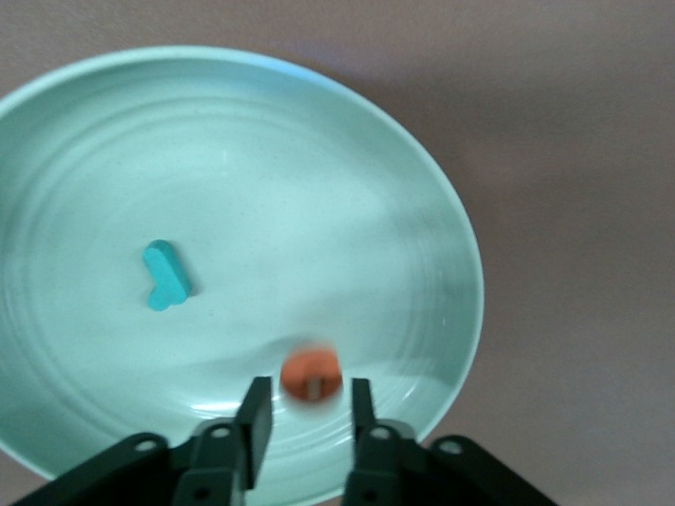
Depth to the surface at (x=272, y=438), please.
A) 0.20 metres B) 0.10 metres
A

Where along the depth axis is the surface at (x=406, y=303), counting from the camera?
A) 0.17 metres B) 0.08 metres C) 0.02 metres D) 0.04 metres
A

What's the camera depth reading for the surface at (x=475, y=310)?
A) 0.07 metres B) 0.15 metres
B

